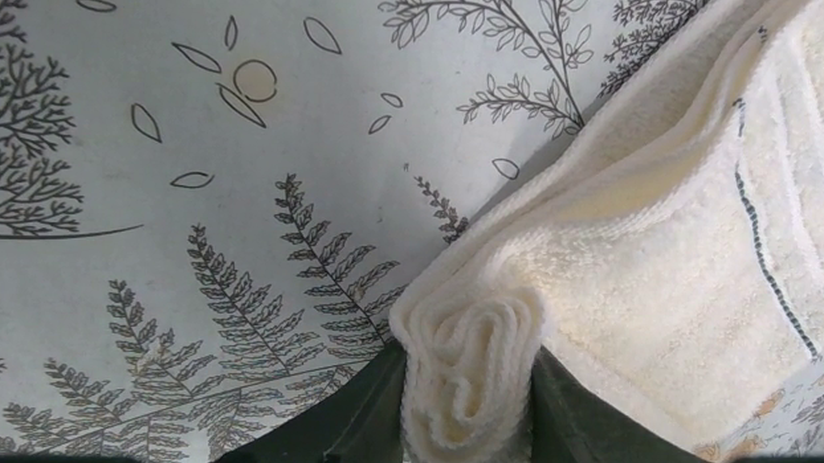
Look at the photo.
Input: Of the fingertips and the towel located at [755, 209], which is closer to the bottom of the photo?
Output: The fingertips.
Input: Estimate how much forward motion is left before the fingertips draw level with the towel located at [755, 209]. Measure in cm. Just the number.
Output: 4.3
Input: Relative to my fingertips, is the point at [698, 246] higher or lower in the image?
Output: Higher.
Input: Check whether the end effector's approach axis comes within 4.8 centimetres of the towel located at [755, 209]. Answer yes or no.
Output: No.
